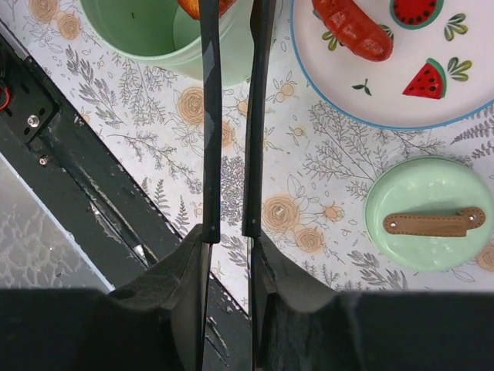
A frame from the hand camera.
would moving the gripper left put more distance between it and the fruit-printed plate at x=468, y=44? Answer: Yes
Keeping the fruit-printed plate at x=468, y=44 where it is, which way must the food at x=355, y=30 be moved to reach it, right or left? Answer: Right
